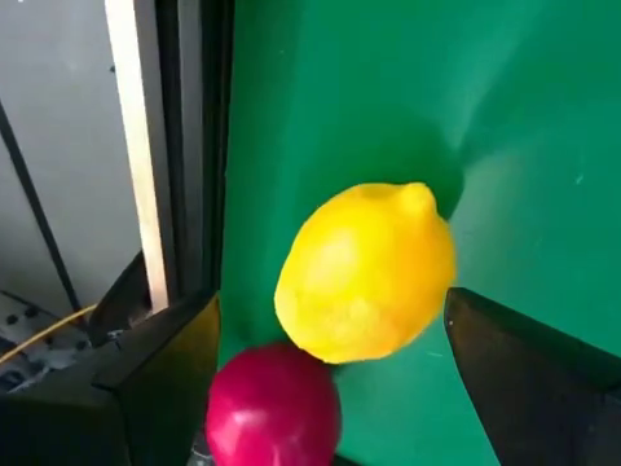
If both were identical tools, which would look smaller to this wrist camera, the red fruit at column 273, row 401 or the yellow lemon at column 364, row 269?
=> The red fruit
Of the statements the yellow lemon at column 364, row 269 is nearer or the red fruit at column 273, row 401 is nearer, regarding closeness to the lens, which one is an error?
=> The red fruit is nearer
